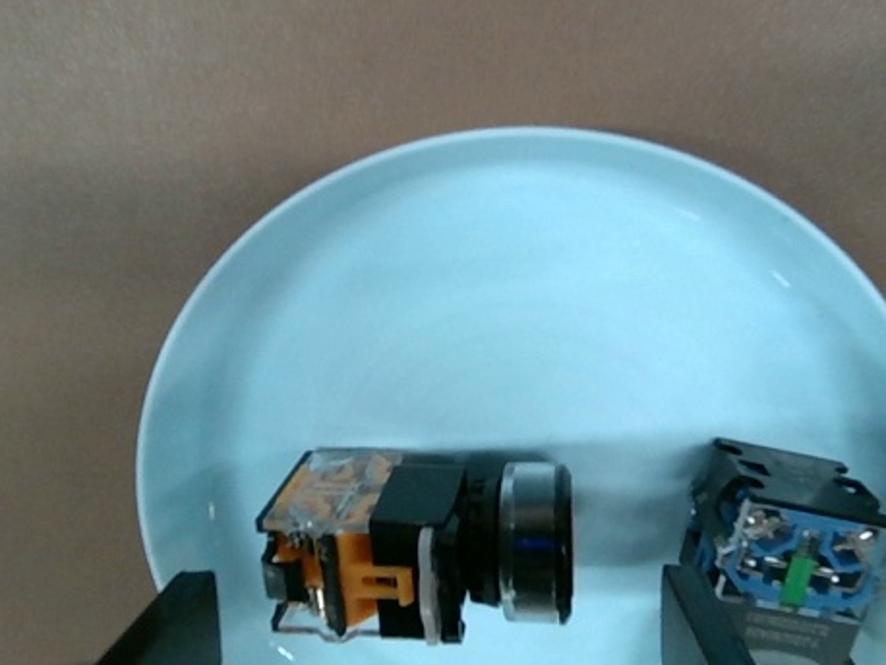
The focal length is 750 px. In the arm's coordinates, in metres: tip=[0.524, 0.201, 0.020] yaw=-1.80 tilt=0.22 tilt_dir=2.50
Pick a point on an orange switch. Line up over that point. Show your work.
Orange switch: pixel (418, 549)
Where the gripper would land: (444, 583)
Error right in the picture ~ -0.004 m
Error up in the picture ~ 0.013 m
Picture right, in the arm's axes = (cos(yaw), sin(yaw)) = (cos(-1.80), sin(-1.80)) = (-0.227, -0.974)
Picture up, in the arm's axes = (-sin(yaw), cos(yaw)) = (0.974, -0.227)
Move = error right * picture right + error up * picture up = -0.004 * (-0.227, -0.974) + 0.013 * (0.974, -0.227) = (0.014, 0.001) m
New position = tip + move = (0.524, 0.201) + (0.014, 0.001) = (0.538, 0.202) m
Distance to move = sqrt(0.014**2 + 0.001**2) = 0.014 m
Lined up before the move (within 0.02 m)? 0.014 < 0.02, so yes
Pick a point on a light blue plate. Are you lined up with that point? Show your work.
Light blue plate: pixel (525, 273)
Where the gripper would land: (444, 583)
Error right in the picture ~ 0.016 m
Error up in the picture ~ 0.063 m
Picture right, in the arm's axes = (cos(yaw), sin(yaw)) = (cos(-1.80), sin(-1.80)) = (-0.227, -0.974)
Picture up, in the arm's axes = (-sin(yaw), cos(yaw)) = (0.974, -0.227)
Move = error right * picture right + error up * picture up = 0.016 * (-0.227, -0.974) + 0.063 * (0.974, -0.227) = (0.058, -0.030) m
New position = tip + move = (0.524, 0.201) + (0.058, -0.030) = (0.582, 0.171) m
Distance to move = sqrt(0.058**2 + (-0.030)**2) = 0.065 m
Lined up (within 0.02 m)? 0.065 >= 0.02, so no
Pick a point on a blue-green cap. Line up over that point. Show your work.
Blue-green cap: pixel (796, 553)
Where the gripper would land: (444, 583)
Error right in the picture ~ 0.074 m
Error up in the picture ~ 0.010 m
Picture right, in the arm's axes = (cos(yaw), sin(yaw)) = (cos(-1.80), sin(-1.80)) = (-0.227, -0.974)
Picture up, in the arm's axes = (-sin(yaw), cos(yaw)) = (0.974, -0.227)
Move = error right * picture right + error up * picture up = 0.074 * (-0.227, -0.974) + 0.010 * (0.974, -0.227) = (-0.007, -0.074) m
New position = tip + move = (0.524, 0.201) + (-0.007, -0.074) = (0.517, 0.127) m
Distance to move = sqrt((-0.007)**2 + (-0.074)**2) = 0.074 m
Lined up before the move (within 0.02 m)? 0.074 >= 0.02, so no
